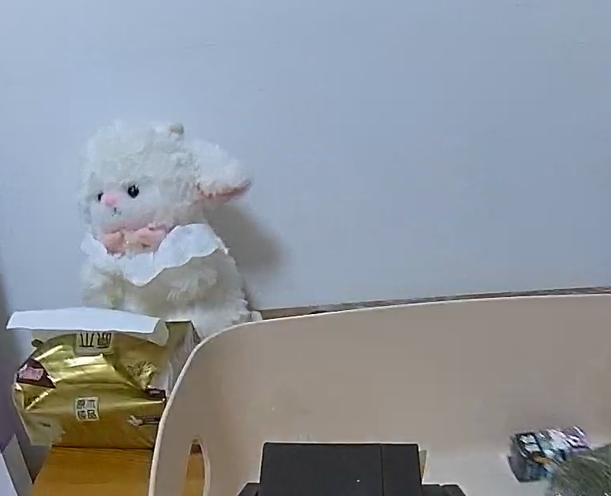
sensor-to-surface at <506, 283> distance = 0.645 meters
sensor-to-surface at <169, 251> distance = 0.484 meters
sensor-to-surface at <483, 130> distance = 0.591 meters
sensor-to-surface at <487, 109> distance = 0.584 meters
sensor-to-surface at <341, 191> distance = 0.608 meters
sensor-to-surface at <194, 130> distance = 0.582 meters
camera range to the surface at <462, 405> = 0.364 meters
